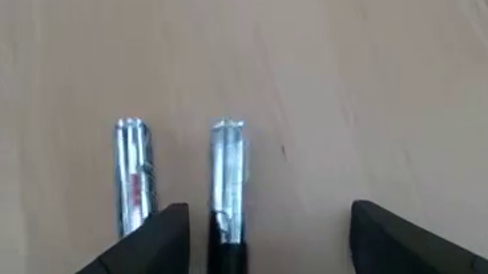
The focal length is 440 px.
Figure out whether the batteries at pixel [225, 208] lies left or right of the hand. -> left
